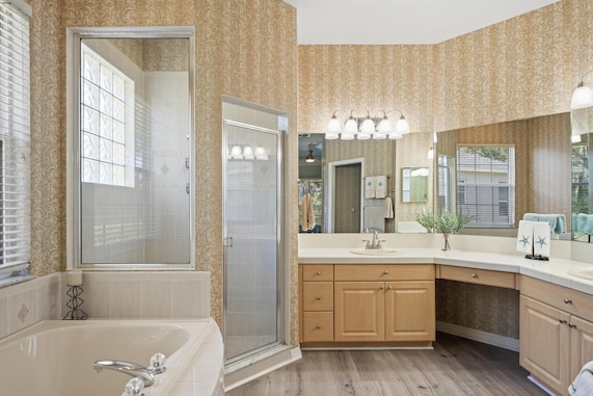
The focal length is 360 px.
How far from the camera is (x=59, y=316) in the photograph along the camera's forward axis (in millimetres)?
2253

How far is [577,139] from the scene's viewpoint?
2.71 m

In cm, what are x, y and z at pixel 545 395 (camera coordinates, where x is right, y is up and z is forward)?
(164, -130, 235)

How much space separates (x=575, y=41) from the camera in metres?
2.78

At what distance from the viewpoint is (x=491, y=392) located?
2.39 m

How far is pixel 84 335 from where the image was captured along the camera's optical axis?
2017mm

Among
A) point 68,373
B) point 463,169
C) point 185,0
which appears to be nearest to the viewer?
point 68,373

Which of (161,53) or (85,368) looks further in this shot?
(161,53)

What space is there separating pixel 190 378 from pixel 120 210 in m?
1.36

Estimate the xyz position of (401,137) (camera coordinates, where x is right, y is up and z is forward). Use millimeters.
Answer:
(1033, 592, 3579)

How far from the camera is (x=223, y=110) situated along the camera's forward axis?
2540 mm

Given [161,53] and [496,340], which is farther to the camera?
[496,340]

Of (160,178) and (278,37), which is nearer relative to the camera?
(160,178)

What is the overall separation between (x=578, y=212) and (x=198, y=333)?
282 centimetres

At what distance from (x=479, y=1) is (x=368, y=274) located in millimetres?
2348

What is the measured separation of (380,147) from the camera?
3579 millimetres

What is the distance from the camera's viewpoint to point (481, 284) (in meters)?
3.03

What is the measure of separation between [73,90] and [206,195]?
1.06m

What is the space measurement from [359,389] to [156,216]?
1797 mm

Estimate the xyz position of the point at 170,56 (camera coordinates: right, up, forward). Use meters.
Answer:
(-0.82, 0.92, 2.41)

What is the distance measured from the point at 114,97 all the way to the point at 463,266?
9.34 feet

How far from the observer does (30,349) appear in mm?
1844

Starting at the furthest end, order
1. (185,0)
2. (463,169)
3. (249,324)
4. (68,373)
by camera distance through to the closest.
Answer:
(463,169) > (249,324) > (185,0) > (68,373)
